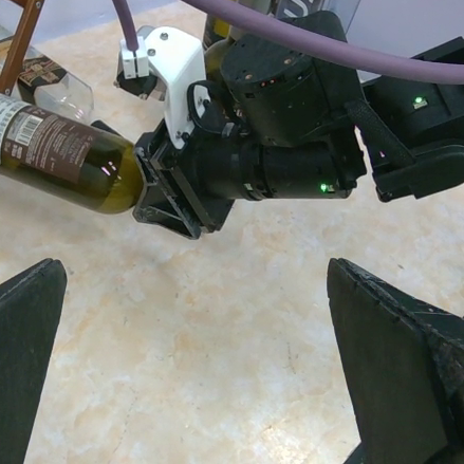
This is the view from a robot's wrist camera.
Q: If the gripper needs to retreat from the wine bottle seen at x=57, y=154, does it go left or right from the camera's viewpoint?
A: right
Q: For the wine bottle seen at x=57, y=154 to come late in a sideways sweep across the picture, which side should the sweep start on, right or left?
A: right
